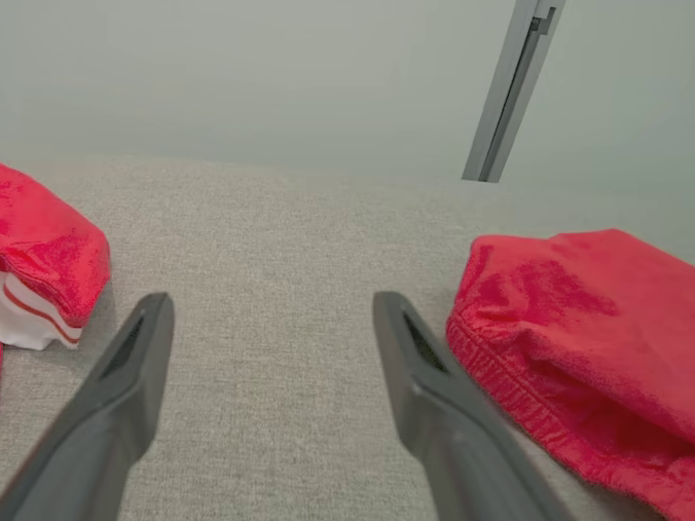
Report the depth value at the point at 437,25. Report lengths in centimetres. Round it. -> 57 cm
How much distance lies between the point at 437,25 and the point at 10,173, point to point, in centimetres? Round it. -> 48 cm
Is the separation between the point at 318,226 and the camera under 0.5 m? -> yes
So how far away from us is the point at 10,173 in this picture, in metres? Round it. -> 0.24 m
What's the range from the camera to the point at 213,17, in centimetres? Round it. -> 52 cm
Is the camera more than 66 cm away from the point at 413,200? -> no
